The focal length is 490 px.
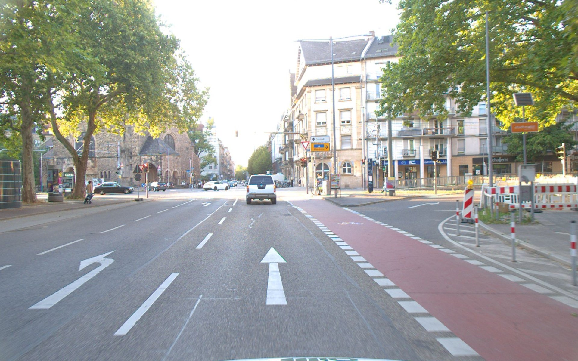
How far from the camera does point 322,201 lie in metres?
28.9

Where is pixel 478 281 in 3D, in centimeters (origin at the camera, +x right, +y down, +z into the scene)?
(272, 146, 714)

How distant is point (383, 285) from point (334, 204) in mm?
18499

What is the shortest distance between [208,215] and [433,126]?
185 feet

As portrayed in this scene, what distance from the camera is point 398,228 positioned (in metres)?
14.1

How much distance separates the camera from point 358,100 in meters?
73.9

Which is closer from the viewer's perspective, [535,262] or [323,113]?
[535,262]

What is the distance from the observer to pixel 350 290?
6.66 meters

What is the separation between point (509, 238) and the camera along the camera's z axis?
39.4ft

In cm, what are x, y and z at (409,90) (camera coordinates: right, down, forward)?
(664, -474, 2782)

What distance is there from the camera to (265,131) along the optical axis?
45.7 m

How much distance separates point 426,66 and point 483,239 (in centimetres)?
1731

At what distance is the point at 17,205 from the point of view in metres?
28.0

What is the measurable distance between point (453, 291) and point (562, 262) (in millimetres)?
3532

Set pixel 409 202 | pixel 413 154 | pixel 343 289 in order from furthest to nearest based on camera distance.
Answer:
pixel 413 154 > pixel 409 202 > pixel 343 289

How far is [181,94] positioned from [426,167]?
144ft

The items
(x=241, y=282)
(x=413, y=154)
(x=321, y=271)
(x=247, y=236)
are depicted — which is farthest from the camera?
(x=413, y=154)

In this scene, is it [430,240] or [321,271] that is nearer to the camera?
[321,271]

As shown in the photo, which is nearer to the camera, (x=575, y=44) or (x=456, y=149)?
(x=575, y=44)

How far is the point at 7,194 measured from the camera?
27.3 metres

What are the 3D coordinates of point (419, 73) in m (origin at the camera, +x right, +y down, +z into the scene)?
(7.03, -5.54, 27.11)

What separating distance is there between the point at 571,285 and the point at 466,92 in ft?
70.9

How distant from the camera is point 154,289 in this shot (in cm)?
653
